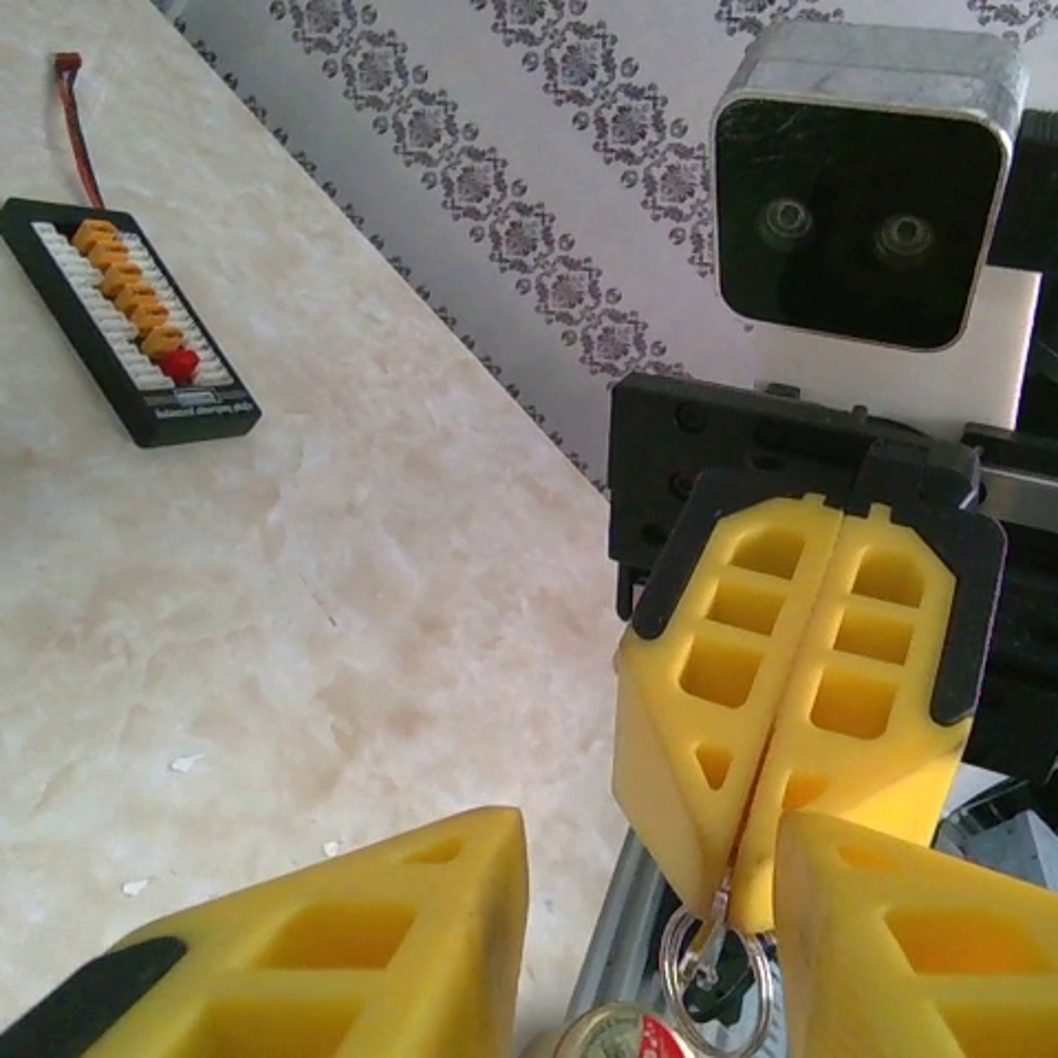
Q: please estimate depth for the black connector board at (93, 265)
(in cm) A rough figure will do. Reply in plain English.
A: The distance between the camera and the black connector board at (93, 265) comes out to 44 centimeters.
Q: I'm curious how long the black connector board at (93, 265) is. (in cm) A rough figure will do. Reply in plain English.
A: The object referred to as the black connector board at (93, 265) is roughly 15 centimeters long.
